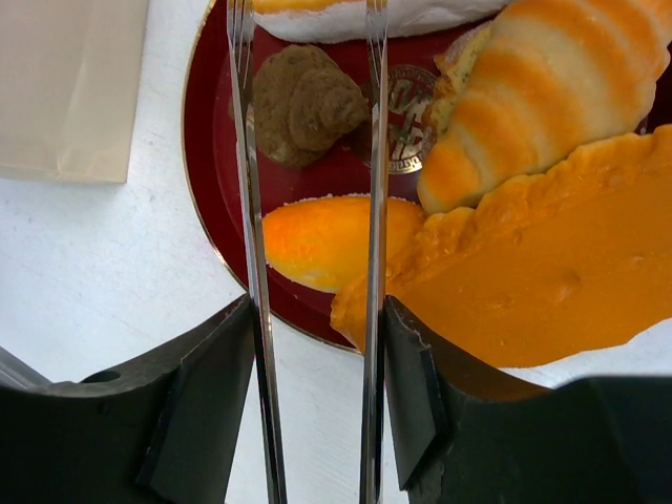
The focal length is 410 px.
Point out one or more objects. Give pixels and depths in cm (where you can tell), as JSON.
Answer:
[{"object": "long cream-striped roll", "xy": [357, 13]}, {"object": "dark red plate", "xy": [215, 179], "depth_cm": 31.0}, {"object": "croissant", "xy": [546, 95], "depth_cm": 17.4}, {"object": "flat orange slab", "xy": [546, 289], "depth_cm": 18.0}, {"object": "oval bun", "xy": [320, 244], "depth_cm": 22.7}]

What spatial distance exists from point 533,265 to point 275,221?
0.135 metres

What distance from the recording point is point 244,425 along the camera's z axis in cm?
32.2

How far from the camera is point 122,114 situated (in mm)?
325

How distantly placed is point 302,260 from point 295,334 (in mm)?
90

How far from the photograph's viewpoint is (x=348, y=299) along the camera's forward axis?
0.209 metres

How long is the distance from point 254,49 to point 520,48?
0.194 meters

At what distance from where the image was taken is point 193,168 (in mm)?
296

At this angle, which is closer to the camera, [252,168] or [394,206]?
[252,168]

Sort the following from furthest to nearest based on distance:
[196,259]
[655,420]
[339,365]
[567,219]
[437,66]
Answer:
[196,259] > [339,365] > [437,66] > [567,219] > [655,420]

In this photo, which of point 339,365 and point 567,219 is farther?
point 339,365

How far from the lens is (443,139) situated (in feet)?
0.670

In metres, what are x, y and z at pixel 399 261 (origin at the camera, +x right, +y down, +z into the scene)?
(0.031, 0.002, 0.202)

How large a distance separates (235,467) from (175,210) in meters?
0.212

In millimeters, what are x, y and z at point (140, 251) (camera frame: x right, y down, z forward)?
(-165, -6, 344)

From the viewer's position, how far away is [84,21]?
0.277 metres

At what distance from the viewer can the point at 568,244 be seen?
171 millimetres

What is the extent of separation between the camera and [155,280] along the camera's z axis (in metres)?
0.341
